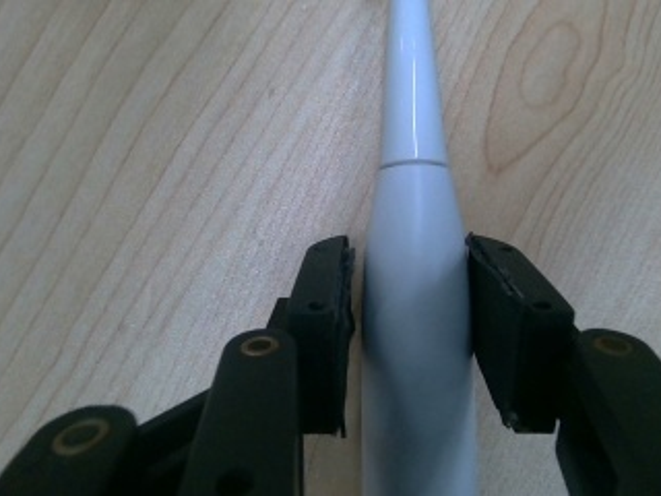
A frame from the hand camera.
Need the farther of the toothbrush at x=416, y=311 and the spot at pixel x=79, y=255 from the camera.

the spot at pixel x=79, y=255

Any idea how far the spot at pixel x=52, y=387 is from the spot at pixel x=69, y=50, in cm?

about 8.5 cm

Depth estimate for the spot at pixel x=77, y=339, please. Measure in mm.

about 115 mm

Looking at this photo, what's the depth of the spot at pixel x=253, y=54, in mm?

about 116 mm

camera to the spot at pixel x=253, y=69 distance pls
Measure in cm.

about 11.6 cm

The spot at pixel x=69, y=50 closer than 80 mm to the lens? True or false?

false

